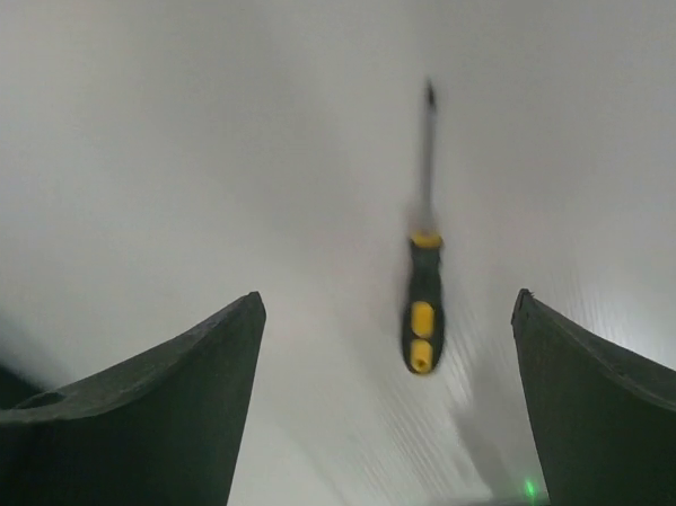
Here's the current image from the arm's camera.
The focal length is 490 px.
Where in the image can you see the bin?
I don't see any bin in this image.
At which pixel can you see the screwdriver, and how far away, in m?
422,307, 0.256 metres
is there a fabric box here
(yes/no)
no
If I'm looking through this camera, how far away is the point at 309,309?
0.289 metres
